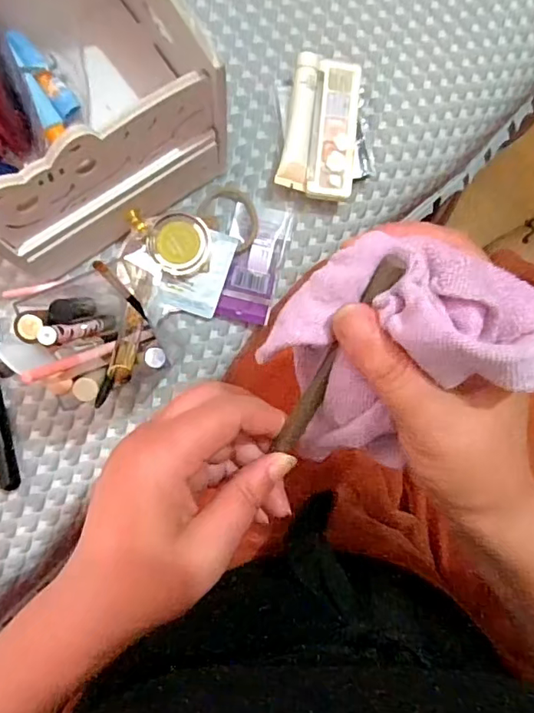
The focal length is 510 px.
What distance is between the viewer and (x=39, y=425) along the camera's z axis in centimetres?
40.4

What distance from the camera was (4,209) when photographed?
304 mm

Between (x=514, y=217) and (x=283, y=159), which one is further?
(x=514, y=217)

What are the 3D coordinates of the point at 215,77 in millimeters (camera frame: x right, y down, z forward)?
(-31, -169, 310)

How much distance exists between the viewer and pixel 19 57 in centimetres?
32.4

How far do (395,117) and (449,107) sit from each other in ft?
0.172

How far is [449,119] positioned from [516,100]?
8.6 cm

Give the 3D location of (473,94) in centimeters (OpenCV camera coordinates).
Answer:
(18.5, -23.5, 45.6)

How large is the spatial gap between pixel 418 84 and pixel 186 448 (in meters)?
0.395

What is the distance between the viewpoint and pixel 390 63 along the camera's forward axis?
0.447 meters

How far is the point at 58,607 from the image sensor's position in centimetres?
22.3

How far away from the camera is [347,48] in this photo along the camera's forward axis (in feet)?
1.461

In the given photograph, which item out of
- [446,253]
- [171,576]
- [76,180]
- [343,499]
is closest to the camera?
[446,253]

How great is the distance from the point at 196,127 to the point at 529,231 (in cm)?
75.0

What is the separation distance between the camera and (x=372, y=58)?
1.465 ft

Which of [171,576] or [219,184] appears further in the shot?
[219,184]

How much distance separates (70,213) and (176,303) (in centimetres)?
10.5

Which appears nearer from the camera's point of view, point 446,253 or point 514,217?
point 446,253

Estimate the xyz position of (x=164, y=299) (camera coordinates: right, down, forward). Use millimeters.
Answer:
(-84, -47, 417)

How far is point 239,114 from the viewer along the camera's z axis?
0.437m

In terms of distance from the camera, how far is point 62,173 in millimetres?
307

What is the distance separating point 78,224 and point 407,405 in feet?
0.906

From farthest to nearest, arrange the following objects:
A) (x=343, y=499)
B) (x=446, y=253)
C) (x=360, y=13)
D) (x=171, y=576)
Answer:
(x=360, y=13)
(x=343, y=499)
(x=171, y=576)
(x=446, y=253)
